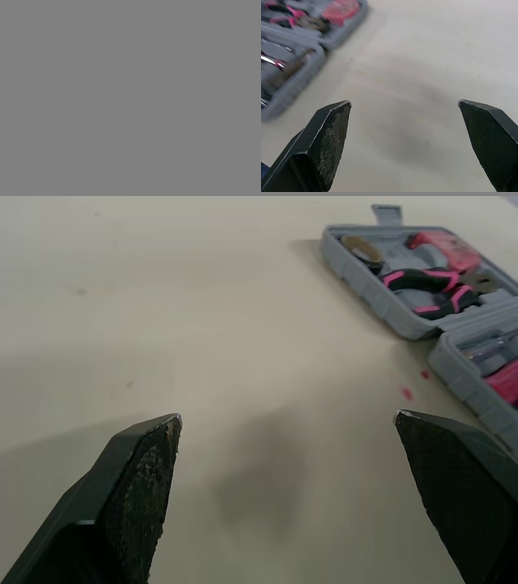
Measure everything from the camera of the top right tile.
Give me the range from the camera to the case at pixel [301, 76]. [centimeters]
19.5 centimeters
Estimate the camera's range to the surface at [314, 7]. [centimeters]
29.0 centimeters
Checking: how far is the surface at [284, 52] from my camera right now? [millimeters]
224 millimeters
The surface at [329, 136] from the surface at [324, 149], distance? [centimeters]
0.6 centimeters
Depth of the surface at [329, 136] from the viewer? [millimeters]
67 millimeters
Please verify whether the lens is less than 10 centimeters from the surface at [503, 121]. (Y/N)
Y
